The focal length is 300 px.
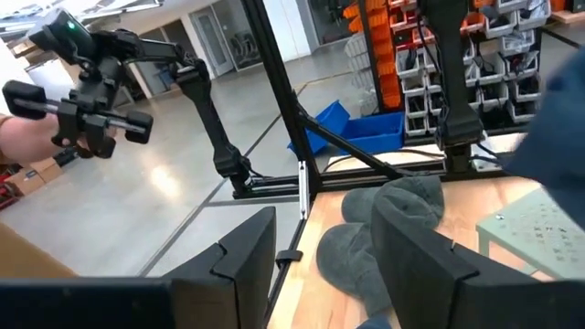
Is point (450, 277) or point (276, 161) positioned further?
point (276, 161)

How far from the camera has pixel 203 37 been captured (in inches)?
226.55

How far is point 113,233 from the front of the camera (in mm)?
2850

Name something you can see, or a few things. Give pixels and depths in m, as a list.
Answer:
- grey-green hat (414, 201): 0.620 m

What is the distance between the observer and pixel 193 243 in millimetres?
2310

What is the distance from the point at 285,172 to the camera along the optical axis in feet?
9.37

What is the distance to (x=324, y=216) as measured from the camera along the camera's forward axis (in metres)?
0.75

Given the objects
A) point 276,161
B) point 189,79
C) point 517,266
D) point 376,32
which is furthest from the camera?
point 276,161

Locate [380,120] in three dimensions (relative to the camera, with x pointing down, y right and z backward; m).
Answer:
(-0.426, 0.800, -2.707)

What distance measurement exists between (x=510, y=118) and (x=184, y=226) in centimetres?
272.1

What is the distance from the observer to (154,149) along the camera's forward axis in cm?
476.1

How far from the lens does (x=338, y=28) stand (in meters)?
5.80

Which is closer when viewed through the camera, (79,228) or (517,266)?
(517,266)

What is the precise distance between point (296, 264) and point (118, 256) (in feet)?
8.01

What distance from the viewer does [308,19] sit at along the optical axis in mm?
5715

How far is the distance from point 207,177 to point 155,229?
845mm

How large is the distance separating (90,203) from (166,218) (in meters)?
1.72

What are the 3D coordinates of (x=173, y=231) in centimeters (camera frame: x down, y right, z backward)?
(56.4, -104.2, -252.5)
